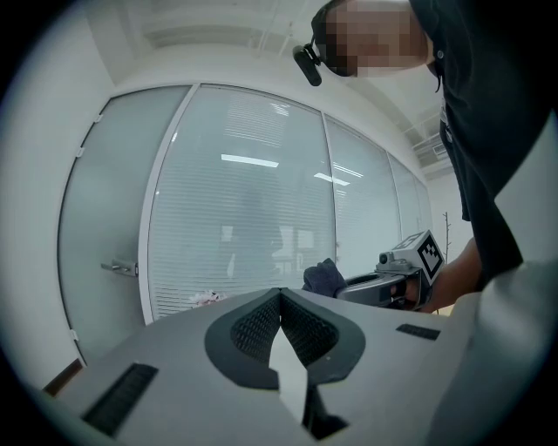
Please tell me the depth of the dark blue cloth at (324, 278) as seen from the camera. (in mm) 165 mm
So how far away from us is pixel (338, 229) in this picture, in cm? 82.0 cm
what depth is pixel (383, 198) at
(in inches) 42.1 in
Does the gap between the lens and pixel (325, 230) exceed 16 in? Yes
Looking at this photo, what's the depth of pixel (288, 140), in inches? 31.3 in
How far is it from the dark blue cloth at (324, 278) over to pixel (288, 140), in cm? 89.7 cm
